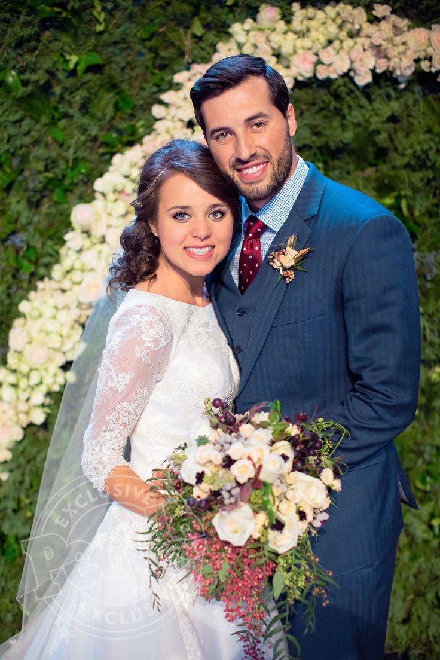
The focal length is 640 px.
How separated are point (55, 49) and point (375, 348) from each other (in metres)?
2.62

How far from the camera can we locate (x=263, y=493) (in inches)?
71.6

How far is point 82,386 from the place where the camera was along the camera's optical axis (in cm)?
308

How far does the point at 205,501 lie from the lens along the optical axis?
1.84 m

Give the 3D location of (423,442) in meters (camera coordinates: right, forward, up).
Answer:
(1.21, 3.80, -0.67)

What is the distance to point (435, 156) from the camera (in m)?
3.66

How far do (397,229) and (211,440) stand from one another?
3.39 feet

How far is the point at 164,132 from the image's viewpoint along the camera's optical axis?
3.68m

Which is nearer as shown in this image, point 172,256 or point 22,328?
point 172,256

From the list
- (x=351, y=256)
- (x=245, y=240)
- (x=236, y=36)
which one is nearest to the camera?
(x=351, y=256)

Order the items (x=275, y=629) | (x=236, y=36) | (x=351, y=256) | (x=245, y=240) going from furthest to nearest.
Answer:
(x=236, y=36)
(x=245, y=240)
(x=351, y=256)
(x=275, y=629)

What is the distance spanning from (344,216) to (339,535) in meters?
1.18

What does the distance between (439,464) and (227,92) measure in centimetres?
248

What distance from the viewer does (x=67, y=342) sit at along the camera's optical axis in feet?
12.2

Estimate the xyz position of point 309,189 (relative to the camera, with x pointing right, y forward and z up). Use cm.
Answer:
(36, 256, 56)

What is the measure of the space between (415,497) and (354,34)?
272 cm

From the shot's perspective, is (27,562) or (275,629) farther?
(27,562)

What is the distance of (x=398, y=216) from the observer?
372cm

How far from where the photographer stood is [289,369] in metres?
2.44

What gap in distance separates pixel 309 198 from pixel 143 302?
779 millimetres

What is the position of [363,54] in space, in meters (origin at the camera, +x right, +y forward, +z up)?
(0.80, 3.57, 1.54)

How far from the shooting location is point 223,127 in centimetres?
257

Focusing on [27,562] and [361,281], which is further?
[27,562]
